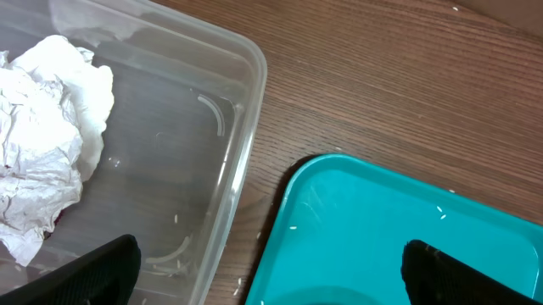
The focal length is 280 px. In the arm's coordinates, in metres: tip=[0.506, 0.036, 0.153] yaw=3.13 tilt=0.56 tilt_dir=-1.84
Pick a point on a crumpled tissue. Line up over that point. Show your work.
Crumpled tissue: at (47, 161)
Spot straight below the gripper: (243, 205)
Offset right in the picture ≈ -0.132 m
Offset up in the picture ≈ 0.033 m
Picture right, in the arm's axes = (cos(yaw), sin(yaw)) = (cos(3.13), sin(3.13)) = (-1.000, 0.012)
Picture up, in the arm's axes = (-sin(yaw), cos(yaw)) = (-0.012, -1.000)
Move = offset right × picture right + offset up × picture up = -0.132 × (-1.000, 0.012) + 0.033 × (-0.012, -1.000) = (0.132, -0.035) m
Goal = tip + move = (0.506, 0.036) + (0.132, -0.035) = (0.638, 0.001) m
Length of the move = √(0.132² + (-0.035)²) = 0.137 m
Lined up to begin with (within 0.02 m)? 0.137 ≥ 0.02, so no
